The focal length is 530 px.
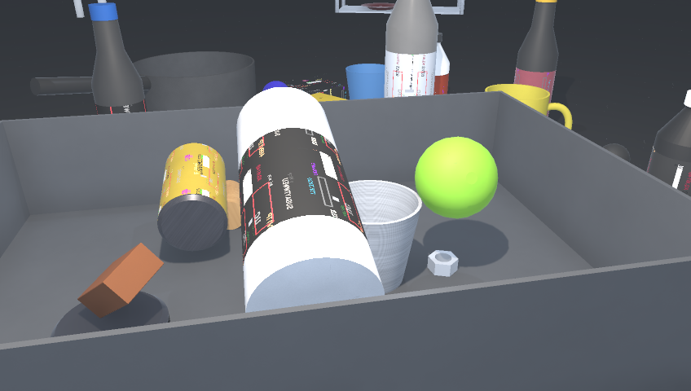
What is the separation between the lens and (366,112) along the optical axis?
0.669 m

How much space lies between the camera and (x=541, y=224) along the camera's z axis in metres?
0.616

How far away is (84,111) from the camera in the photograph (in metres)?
1.029

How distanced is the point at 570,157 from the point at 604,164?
2.08 inches

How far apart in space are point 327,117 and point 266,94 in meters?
0.185

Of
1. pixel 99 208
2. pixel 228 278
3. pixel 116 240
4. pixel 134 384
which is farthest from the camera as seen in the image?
pixel 99 208

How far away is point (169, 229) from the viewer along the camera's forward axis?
0.511 m

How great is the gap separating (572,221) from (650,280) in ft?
0.771

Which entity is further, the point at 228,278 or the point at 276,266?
the point at 228,278

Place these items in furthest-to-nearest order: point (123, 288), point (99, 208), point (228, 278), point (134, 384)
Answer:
point (99, 208) → point (228, 278) → point (123, 288) → point (134, 384)

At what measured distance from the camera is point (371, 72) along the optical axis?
3.185 ft

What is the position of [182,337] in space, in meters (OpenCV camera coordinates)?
(-0.086, 0.075, 0.282)

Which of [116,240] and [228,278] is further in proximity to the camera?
[116,240]

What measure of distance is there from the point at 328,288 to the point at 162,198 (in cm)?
26.4

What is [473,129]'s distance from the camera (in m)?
0.709

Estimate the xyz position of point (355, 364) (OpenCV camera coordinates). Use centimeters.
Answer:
(0.6, 10.0, 31.5)

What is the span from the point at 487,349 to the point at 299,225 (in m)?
0.140

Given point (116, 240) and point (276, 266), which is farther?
point (116, 240)

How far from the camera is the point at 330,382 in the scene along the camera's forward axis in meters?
0.317

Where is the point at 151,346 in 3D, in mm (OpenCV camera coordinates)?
(-102, 80, 281)

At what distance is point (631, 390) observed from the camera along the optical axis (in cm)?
37.8

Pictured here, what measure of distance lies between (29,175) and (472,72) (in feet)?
3.289

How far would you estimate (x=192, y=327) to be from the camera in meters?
0.281
